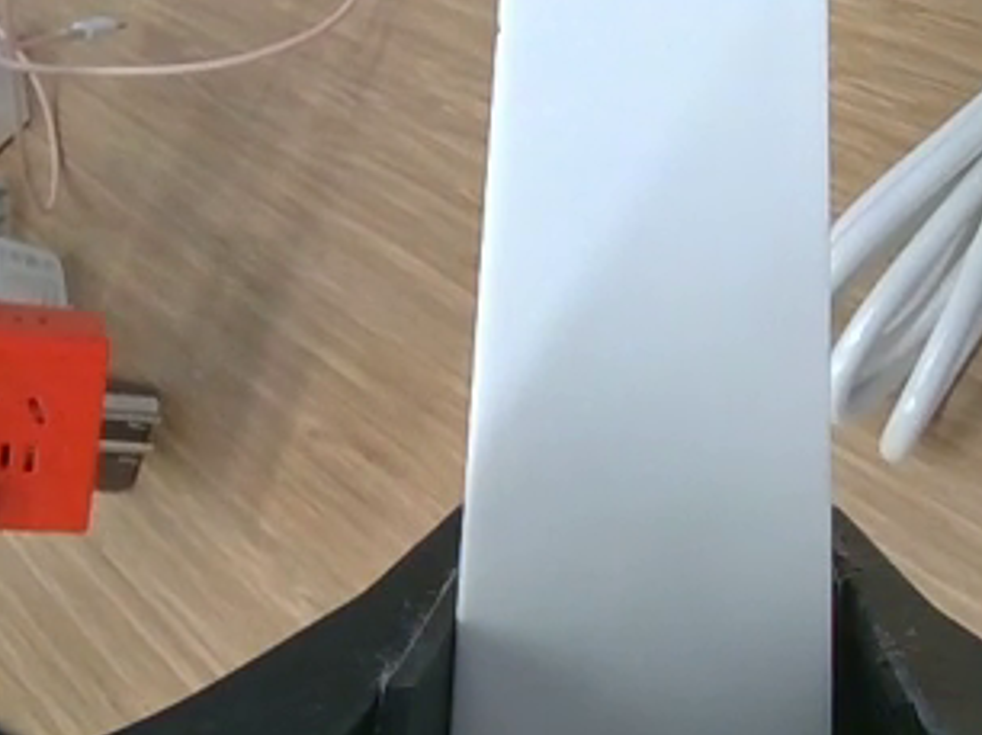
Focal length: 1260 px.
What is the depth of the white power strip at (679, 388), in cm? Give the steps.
True size ≈ 3.0 cm
Endpoints: (473, 388), (826, 388)
Size in the image = 826 - 473 = 353 px
Depth = focal length * true size / size in the image = 1260 * 3.0 / 353 = 10.7 cm
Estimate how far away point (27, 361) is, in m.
0.354
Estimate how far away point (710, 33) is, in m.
0.117
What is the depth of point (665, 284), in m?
0.111
